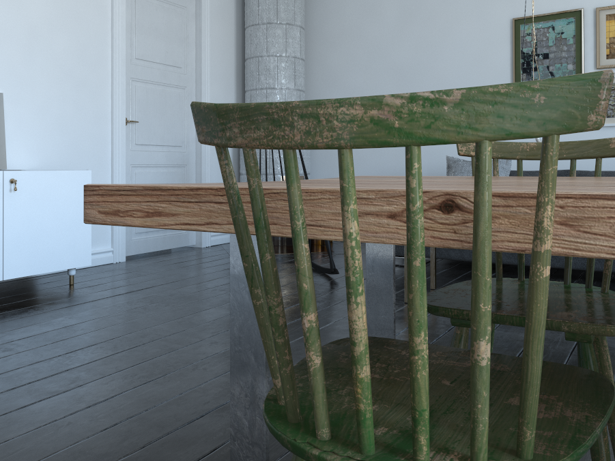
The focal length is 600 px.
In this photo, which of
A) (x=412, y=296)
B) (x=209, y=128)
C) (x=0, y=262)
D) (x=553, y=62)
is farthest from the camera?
(x=553, y=62)

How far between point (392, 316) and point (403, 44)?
175 inches

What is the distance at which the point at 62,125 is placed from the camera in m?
4.27

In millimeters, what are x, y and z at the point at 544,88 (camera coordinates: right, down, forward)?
(205, -122, 510)

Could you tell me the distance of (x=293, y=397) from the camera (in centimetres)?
73

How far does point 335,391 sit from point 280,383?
9cm

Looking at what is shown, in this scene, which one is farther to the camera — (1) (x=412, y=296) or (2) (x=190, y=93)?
(2) (x=190, y=93)

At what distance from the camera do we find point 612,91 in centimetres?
471

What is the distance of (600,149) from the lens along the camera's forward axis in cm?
152

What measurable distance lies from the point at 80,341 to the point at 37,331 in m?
0.30

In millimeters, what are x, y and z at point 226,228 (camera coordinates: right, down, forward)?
(-109, -3, 811)

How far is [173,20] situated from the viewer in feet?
17.1

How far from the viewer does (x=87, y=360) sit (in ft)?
7.86

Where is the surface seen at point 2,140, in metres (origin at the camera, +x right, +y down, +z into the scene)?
(-1.98, -0.58, 3.86)

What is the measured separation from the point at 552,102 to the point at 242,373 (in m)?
0.81

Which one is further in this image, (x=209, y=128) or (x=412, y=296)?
(x=209, y=128)

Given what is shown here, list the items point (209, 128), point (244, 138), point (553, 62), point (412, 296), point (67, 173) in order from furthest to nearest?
1. point (553, 62)
2. point (67, 173)
3. point (209, 128)
4. point (244, 138)
5. point (412, 296)

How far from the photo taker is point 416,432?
63cm

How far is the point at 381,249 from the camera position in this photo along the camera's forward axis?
1630mm

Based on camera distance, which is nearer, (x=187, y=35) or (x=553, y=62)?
(x=553, y=62)

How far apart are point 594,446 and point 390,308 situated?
0.57m

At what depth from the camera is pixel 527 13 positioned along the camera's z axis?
497cm

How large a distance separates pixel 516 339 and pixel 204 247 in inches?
140
